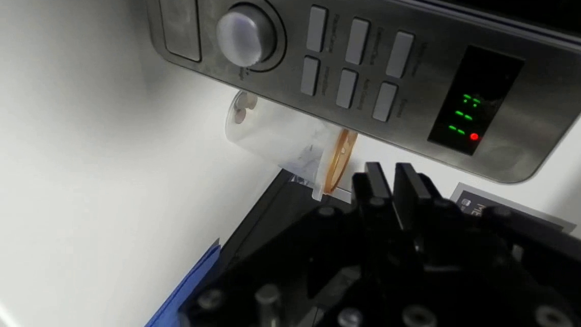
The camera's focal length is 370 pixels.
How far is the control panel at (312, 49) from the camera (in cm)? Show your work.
Actual size ≈ 24.0 cm
Edges: (146, 5), (574, 119)
Size in pixels = √((574 − 146)² + (119 − 5)²) = 443 px
Distance = focal length × actual size ÷ size in pixels = 370 × 24.0 ÷ 443 = 20.0 cm
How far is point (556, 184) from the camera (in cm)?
70.4
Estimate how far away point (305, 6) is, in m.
0.186
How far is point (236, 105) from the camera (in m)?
0.427
